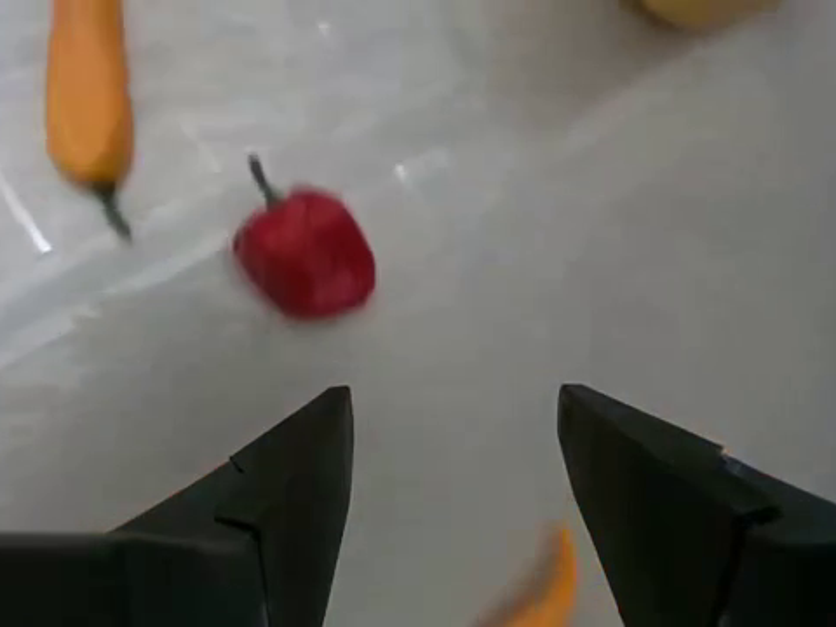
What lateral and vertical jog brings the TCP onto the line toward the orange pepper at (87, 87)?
Approximately 78 millimetres left and 61 millimetres up.

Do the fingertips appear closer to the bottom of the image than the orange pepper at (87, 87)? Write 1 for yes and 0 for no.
1.

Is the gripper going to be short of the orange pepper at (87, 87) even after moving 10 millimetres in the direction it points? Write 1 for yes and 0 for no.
1

